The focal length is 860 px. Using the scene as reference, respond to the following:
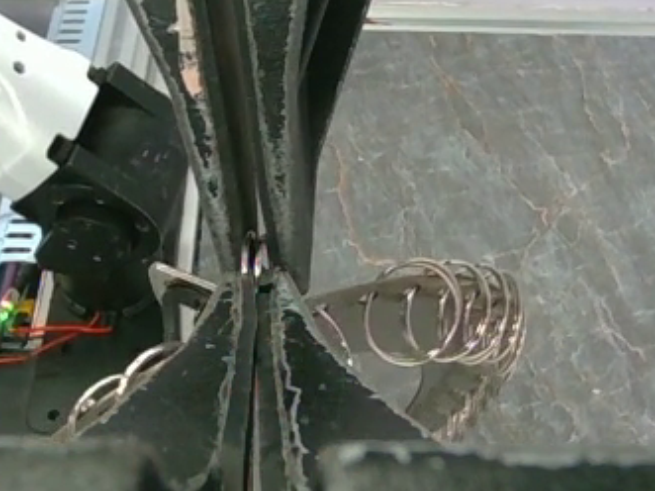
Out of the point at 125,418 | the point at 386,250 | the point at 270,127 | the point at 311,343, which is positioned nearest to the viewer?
the point at 125,418

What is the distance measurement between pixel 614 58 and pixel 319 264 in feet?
0.937

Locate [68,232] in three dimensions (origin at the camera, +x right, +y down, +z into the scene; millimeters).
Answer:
(-123, -6, 398)

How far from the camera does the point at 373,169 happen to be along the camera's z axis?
0.571 m

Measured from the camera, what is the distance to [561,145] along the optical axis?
23.26 inches

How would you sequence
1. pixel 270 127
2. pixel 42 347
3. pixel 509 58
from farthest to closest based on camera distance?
pixel 509 58, pixel 42 347, pixel 270 127

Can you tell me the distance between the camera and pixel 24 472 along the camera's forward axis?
3.3cm

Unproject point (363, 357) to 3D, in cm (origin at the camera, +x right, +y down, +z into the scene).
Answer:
(1.9, 6.4, 50.2)

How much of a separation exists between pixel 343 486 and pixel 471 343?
46.7 centimetres

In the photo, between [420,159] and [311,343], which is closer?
[311,343]

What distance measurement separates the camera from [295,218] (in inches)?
6.04

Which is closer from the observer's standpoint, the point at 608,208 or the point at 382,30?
the point at 608,208

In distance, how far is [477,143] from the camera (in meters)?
0.589

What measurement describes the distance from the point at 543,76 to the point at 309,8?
505mm

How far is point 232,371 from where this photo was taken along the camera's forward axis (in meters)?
0.100

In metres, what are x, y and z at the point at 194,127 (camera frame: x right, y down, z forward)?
(-0.023, -0.020, 0.143)

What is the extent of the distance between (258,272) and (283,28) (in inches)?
1.60

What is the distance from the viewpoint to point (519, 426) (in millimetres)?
480

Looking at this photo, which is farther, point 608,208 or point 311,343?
point 608,208

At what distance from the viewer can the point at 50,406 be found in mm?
459

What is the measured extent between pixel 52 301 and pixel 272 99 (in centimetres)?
38.5

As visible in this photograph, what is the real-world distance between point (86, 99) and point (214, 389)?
12.55 inches

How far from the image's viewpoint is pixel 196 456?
75mm
